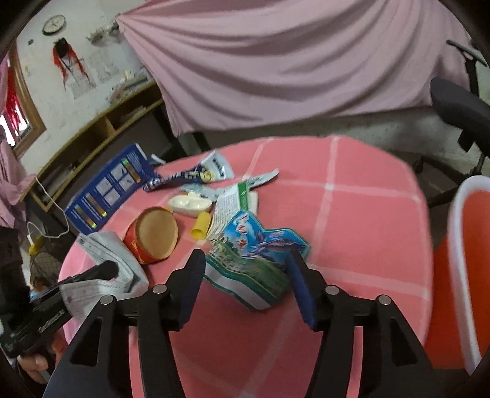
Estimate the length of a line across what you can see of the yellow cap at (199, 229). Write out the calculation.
True span ≈ 3.1 cm
Edge pixels: (196, 240), (205, 212)
Span in the image = √((205 − 196)² + (240 − 212)²) = 29 px
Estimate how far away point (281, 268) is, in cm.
11.4
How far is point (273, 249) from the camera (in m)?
0.122
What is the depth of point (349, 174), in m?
0.179
